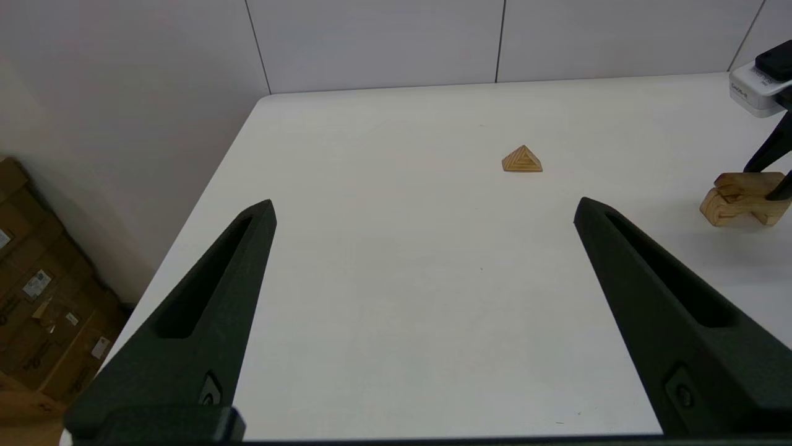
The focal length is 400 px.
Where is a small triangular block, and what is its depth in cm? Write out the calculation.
Location: (521, 161)
Opposite edges: (504, 158), (537, 158)
Size in the image = 537 - 504 = 33 px
Physical size: about 4.0 cm
Depth = focal length * physical size / size in the image = 400 * 4.0 / 33 = 48.5 cm
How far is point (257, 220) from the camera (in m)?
0.10
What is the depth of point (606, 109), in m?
0.61
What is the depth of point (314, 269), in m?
0.39
